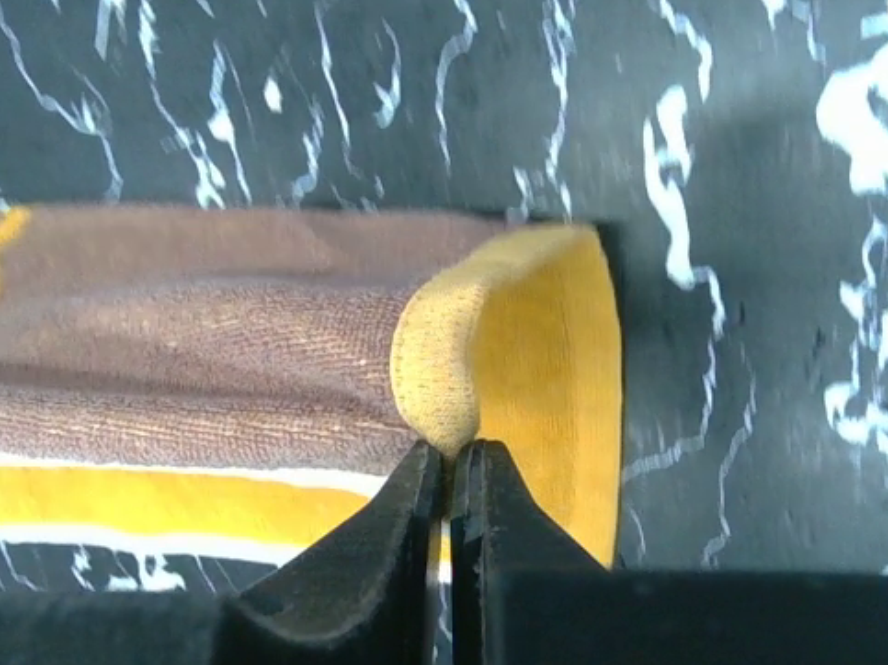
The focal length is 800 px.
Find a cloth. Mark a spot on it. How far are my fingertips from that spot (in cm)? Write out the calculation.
Where the fingertips would meet: at (453, 456), depth ≈ 14.9 cm
Cloth: at (168, 373), depth ≈ 18.8 cm
Forward = object depth − fingertip depth = 18.8 − 14.9 = 3.9 cm
Right of the fingertips ≈ -7.0 cm
Down from the fingertips ≈ -1.5 cm
Total distance = √(forward² + right² + down²) = √(3.9² + (-7.0)² + (-1.5)²) = 8.2 cm
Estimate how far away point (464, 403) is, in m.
0.146
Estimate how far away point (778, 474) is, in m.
0.232
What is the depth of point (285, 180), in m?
0.252
